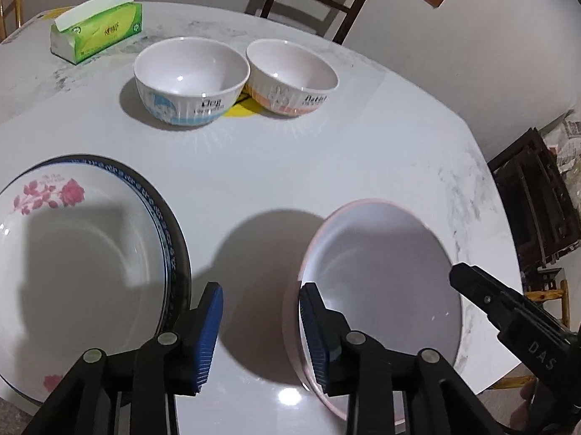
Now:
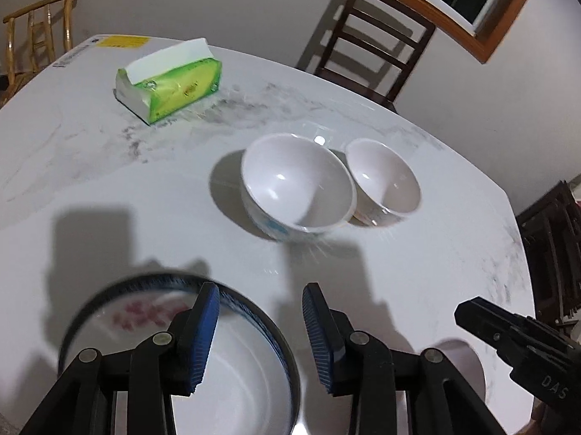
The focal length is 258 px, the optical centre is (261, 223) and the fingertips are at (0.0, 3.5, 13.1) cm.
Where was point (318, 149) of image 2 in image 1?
[212, 44]
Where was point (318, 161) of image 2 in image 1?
[213, 54]
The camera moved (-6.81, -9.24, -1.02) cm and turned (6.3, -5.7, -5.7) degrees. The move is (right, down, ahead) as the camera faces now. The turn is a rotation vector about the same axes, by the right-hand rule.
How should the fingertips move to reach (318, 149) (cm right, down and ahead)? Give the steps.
Same point in image 1: (212, 44)
Lens distortion: too large to triangulate
Depth ≈ 26.7 cm
Right of the camera ≈ 6.2 cm
Down from the camera ≈ -8.1 cm
Offset = (right, down, depth) - fingertips = (6.2, -8.1, 26.7) - (0.0, 3.5, 13.1) = (6.2, -11.6, 13.6) cm
Between the fingers? no
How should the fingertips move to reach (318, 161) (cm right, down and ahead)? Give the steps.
Same point in image 1: (213, 54)
Lens distortion: too large to triangulate
Depth ≈ 27.3 cm
Right of the camera ≈ 6.2 cm
Down from the camera ≈ -6.9 cm
Offset = (right, down, depth) - fingertips = (6.2, -6.9, 27.3) - (0.0, 3.5, 13.1) = (6.2, -10.4, 14.2) cm
Between the fingers? no
